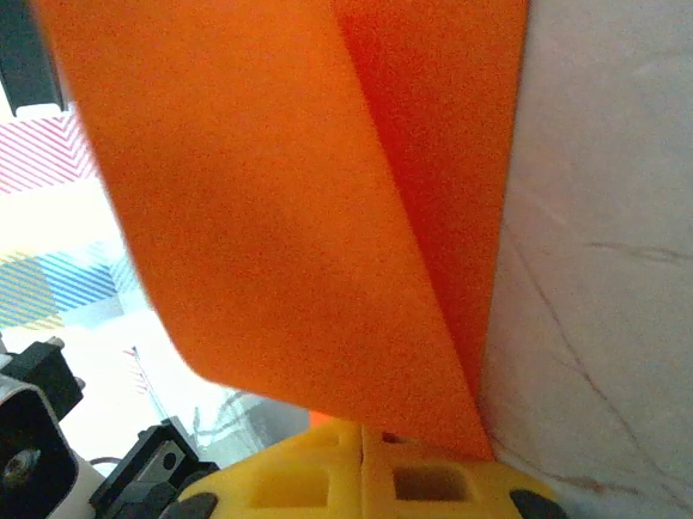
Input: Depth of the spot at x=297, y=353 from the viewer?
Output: approximately 70 millimeters
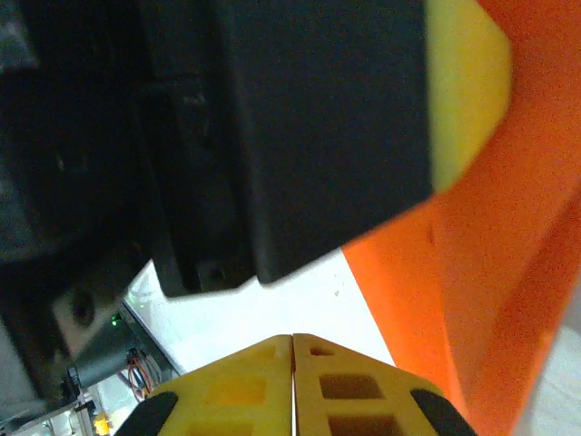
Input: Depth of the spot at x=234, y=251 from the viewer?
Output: approximately 69 millimeters
